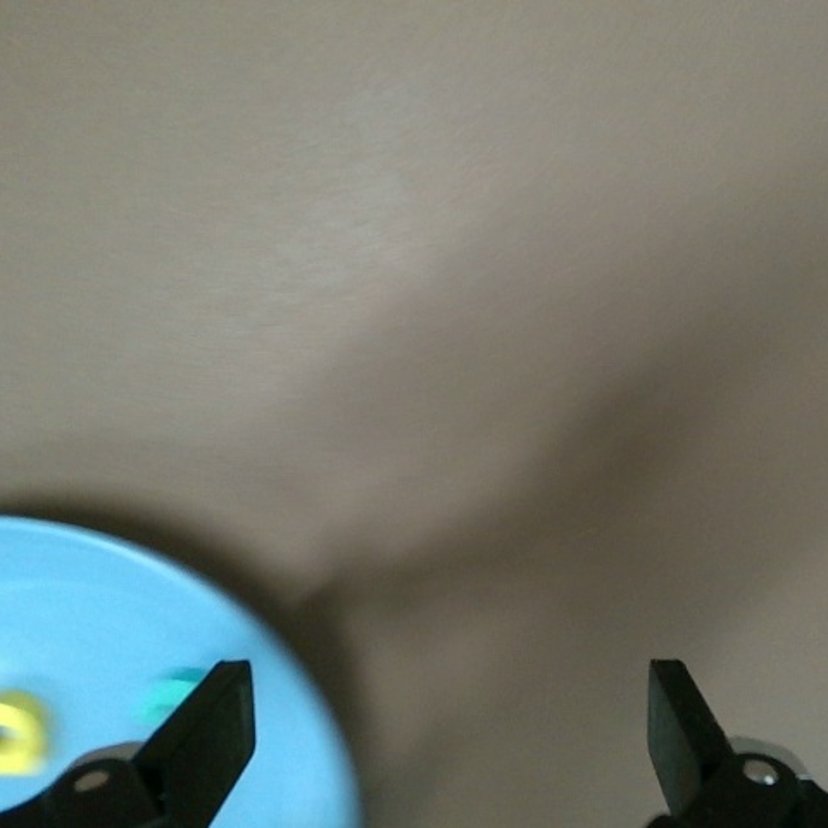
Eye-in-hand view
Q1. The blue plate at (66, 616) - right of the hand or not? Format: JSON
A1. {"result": false}

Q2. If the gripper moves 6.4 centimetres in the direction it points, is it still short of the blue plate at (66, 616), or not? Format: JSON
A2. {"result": false}

